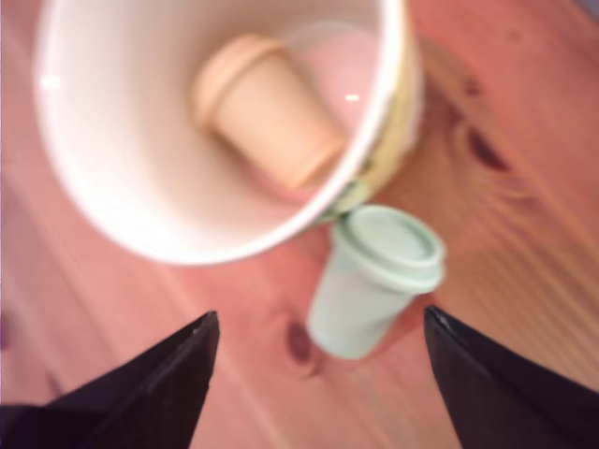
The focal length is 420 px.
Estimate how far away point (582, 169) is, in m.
0.13
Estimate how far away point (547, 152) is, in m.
0.13
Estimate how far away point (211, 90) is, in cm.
12.4
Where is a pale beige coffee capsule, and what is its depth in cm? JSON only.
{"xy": [253, 98], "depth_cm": 12.5}
